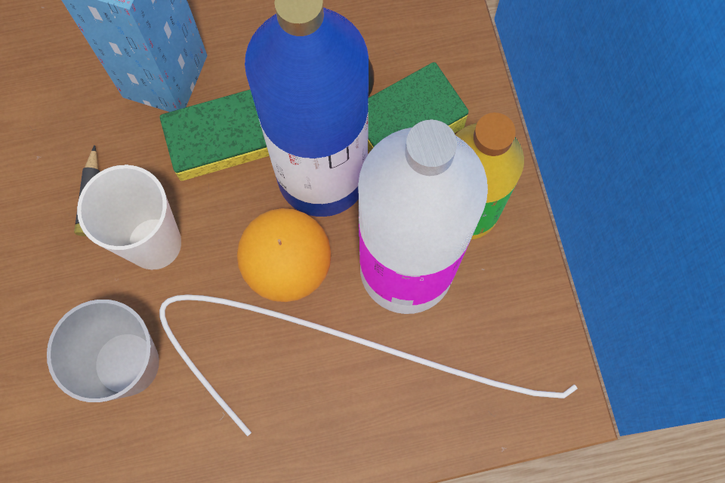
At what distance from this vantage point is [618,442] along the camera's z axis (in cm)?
146.2

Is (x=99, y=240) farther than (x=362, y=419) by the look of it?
No

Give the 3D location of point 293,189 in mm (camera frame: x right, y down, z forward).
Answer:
(-61, -46, 765)

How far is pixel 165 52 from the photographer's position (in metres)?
0.757

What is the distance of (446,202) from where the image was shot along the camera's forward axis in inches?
21.59

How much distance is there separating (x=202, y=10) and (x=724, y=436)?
112.4 centimetres

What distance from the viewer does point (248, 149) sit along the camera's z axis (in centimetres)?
81.3

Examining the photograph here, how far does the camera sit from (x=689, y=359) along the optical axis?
1.103 meters

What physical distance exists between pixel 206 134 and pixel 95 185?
0.438 ft

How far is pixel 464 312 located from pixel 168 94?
13.48 inches

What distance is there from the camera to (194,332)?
2.610ft

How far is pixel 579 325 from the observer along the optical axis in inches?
31.36

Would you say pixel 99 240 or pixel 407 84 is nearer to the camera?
pixel 99 240

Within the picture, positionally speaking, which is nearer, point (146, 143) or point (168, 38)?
point (168, 38)

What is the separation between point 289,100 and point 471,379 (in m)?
0.326

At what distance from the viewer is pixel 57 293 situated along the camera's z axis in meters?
0.806

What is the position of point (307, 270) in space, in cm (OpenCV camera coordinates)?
(-4.7, 2.5, 74.3)

